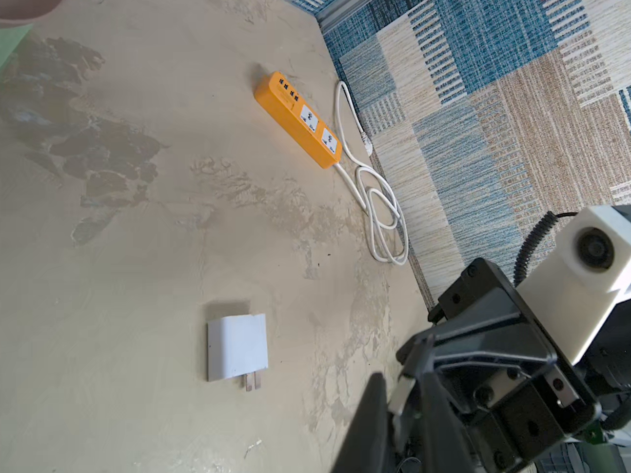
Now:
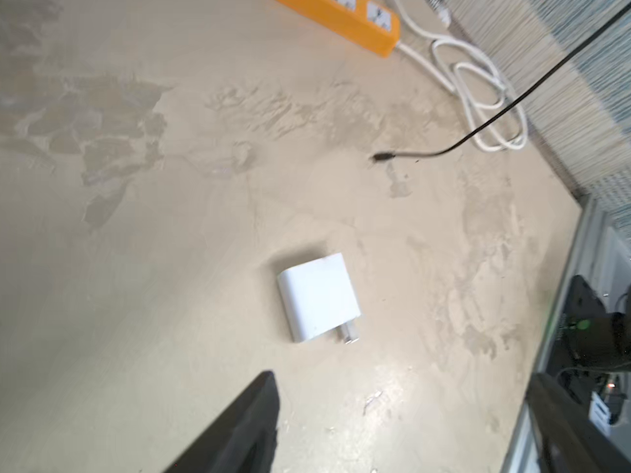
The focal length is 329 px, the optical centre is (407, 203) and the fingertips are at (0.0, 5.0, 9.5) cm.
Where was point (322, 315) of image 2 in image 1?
[240, 361]
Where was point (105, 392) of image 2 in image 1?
[47, 390]
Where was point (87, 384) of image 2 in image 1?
[34, 380]
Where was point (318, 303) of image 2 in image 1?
[239, 350]
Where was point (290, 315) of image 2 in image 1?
[212, 356]
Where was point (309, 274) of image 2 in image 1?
[239, 325]
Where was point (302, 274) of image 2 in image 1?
[234, 323]
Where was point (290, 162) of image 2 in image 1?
[239, 230]
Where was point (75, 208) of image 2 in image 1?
[68, 223]
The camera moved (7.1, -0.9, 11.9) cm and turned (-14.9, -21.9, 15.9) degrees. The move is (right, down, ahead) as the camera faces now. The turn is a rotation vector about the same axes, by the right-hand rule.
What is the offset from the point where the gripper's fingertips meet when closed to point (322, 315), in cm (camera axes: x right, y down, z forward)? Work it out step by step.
Same point in image 1: (240, 361)
Lens distortion: small
Without the rotation = (240, 361) rotated by (14.9, 21.9, -15.9) degrees = (414, 274)
Shift in x = 414 − 322 = 92 px
Pixels from centre = 414 − 407 = 7 px
Depth = (focal length × move right − pixels from centre × move ahead) / shift = (329 × 7.1 − 7 × 11.9) / 92 = (2335.9 − 83.3) / 92 = 2252.6 / 92 = 24.5 cm
Right of the camera ≈ -6.4 cm
Down from the camera ≈ 7.9 cm
Offset = (right, down, depth) − fingertips = (-6.4, 7.9, 24.5) − (0.0, 5.0, 9.5) = (-6.4, 2.9, 15.0) cm
Between the fingers? no
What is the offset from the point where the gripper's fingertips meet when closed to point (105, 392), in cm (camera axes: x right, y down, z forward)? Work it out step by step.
Same point in image 1: (47, 390)
Lens distortion: small
Without the rotation = (47, 390) rotated by (14.9, 21.9, -15.9) degrees = (300, 309)
Shift in x = 300 − 105 = 195 px
Pixels from centre = 300 − 407 = -107 px
Depth = (focal length × move right − pixels from centre × move ahead) / shift = (329 × 7.1 − (-107) × 11.9) / 195 = (2335.9 − (-1273.3)) / 195 = 3609.2 / 195 = 18.5 cm
Right of the camera ≈ -17.0 cm
Down from the camera ≈ 10.0 cm
Offset = (right, down, depth) − fingertips = (-17.0, 10.0, 18.5) − (0.0, 5.0, 9.5) = (-17.0, 5.0, 9.0) cm
Between the fingers? no
